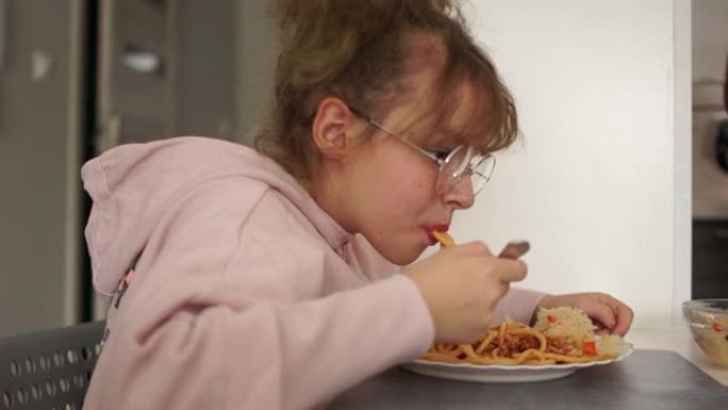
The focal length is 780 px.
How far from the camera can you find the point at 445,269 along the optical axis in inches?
24.8

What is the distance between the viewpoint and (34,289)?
1890mm

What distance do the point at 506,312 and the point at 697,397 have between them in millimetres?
347

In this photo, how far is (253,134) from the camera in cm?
94

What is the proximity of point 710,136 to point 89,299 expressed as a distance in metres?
1.87

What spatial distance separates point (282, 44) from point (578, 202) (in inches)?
18.5

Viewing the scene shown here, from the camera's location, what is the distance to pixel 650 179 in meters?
1.08

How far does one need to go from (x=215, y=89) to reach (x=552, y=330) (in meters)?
2.00

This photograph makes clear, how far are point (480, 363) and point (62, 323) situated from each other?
1609 millimetres

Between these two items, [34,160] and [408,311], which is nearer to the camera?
[408,311]

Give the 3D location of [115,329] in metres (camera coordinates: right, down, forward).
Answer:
(-0.21, 0.10, 0.65)

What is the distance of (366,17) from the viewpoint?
813mm

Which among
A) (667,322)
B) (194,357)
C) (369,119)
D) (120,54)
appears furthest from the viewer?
(120,54)

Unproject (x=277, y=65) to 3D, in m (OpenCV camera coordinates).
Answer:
(-0.10, -0.16, 0.91)

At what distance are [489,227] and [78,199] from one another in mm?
1307

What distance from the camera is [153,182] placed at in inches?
28.5

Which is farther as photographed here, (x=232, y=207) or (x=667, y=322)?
(x=667, y=322)

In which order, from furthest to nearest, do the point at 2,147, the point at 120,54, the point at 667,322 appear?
1. the point at 120,54
2. the point at 2,147
3. the point at 667,322

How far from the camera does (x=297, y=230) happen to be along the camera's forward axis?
2.23 feet

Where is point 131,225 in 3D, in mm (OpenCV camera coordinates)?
(-213, 19, 717)

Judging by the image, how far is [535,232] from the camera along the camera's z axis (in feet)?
3.58

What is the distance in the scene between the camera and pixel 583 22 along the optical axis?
1076mm

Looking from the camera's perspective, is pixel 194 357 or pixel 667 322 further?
pixel 667 322
